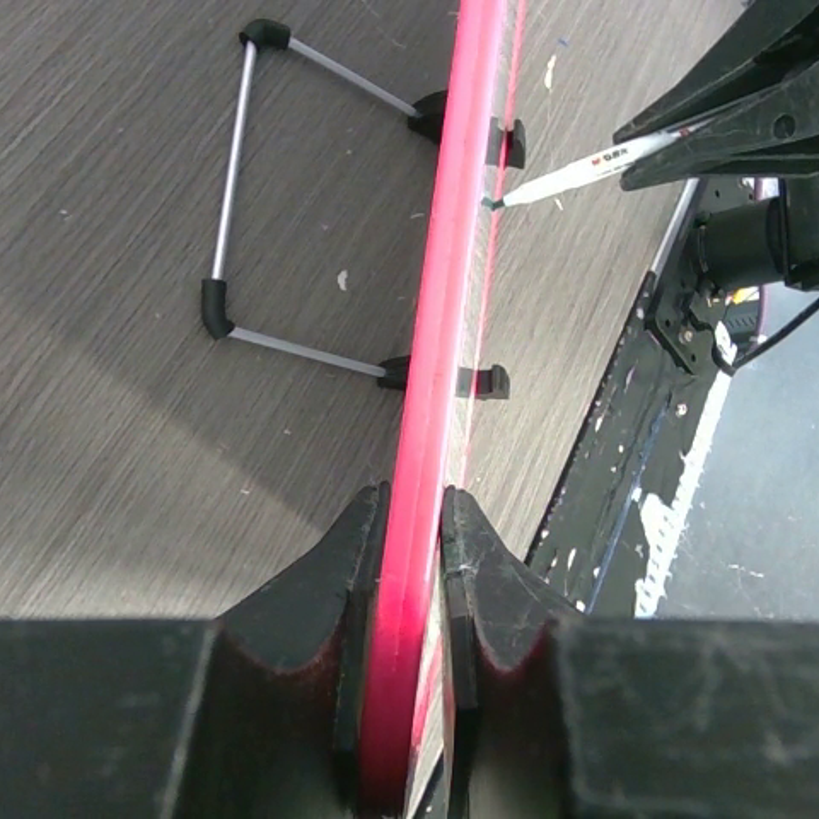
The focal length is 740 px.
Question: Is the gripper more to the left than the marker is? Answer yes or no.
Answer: Yes.

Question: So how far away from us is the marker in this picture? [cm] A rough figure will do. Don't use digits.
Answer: Thirty centimetres.

